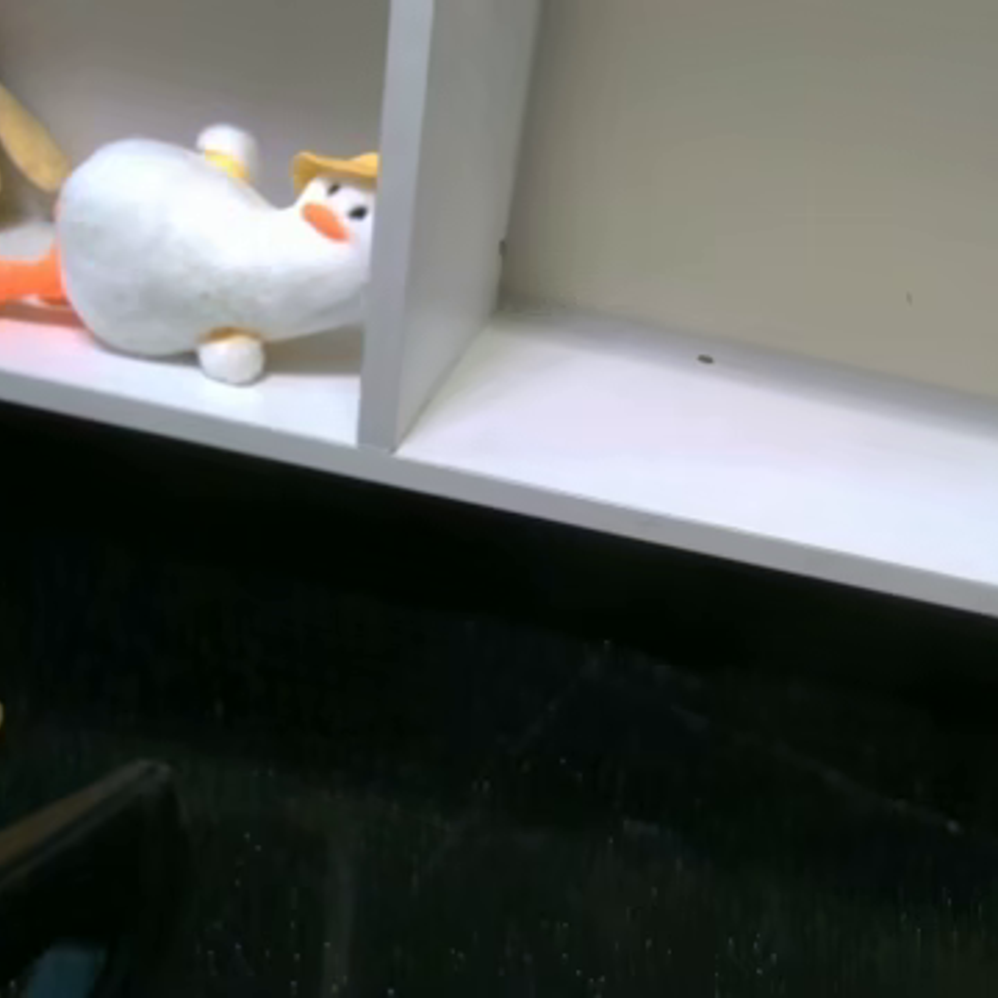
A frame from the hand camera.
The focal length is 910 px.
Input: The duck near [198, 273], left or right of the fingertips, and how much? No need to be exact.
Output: That's 15 cm left.
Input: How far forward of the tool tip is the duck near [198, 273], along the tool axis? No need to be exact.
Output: 23 cm in the pointing direction.
